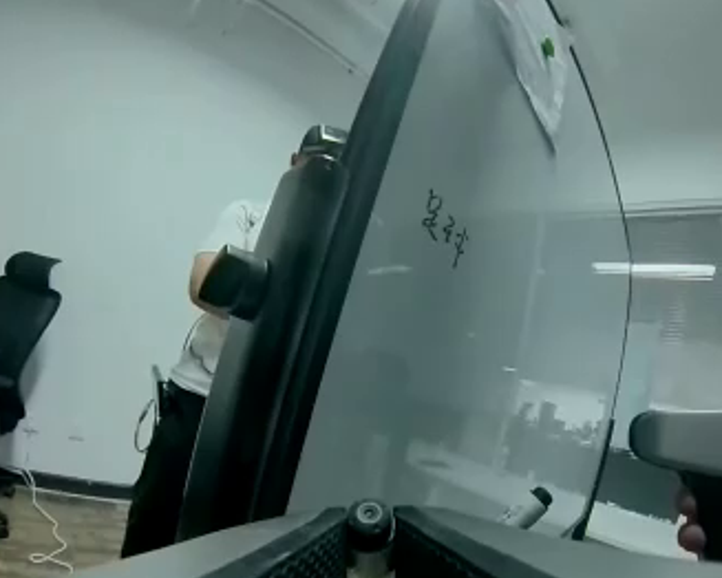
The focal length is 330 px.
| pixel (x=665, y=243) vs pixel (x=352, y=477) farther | pixel (x=665, y=243) |
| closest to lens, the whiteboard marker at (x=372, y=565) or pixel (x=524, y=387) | the whiteboard marker at (x=372, y=565) |
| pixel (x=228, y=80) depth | 1966 mm |
